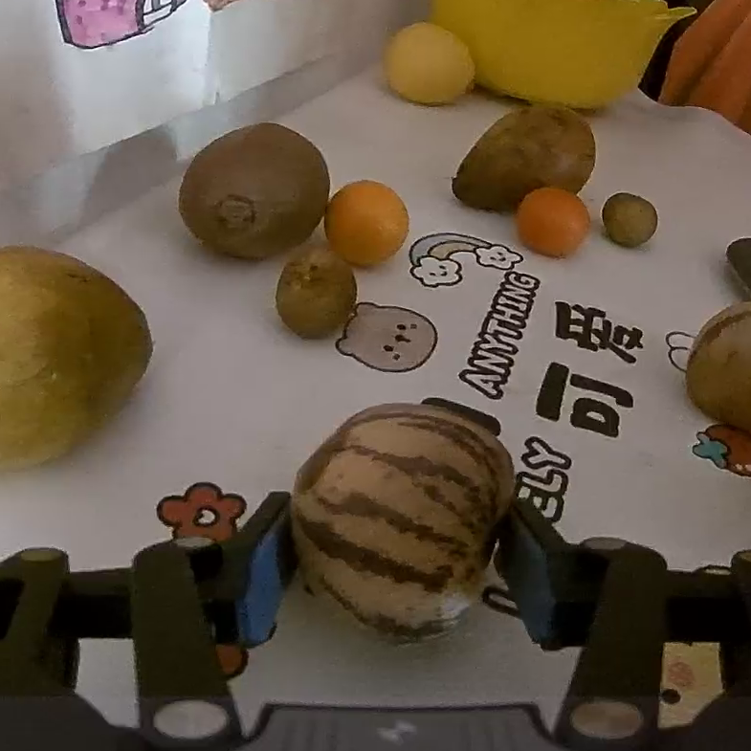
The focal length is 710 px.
**To tow the brown-striped melon seen at (399, 519) farther from the tiny green fruit seen at (629, 220), which way should the robot drag it, left or right?**
Left

**In a camera frame with z pointing forward, is the z-offset from the brown oval fruit seen at (527, 156) to the big yellow-green fruit seen at (25, 356) negative or positive?**
Negative

**Laying a cloth over one half of the frame, right or left, which half leaves the tiny green fruit seen at (629, 220) uncovered?**
Left

**Which side of the brown oval fruit seen at (527, 156) needs a block so the large kiwi seen at (253, 189) can't slide sideways into it, right or left, from the camera's view?**
Left

**Would the big yellow-green fruit seen at (25, 356) need a longer hook than the yellow lemon seen at (430, 61) to pull it in to the camera?**
No

**If the photo is cropped starting at the lower edge, would the small kiwi seen at (317, 292) be removed before the yellow lemon seen at (430, 61)?**
Yes

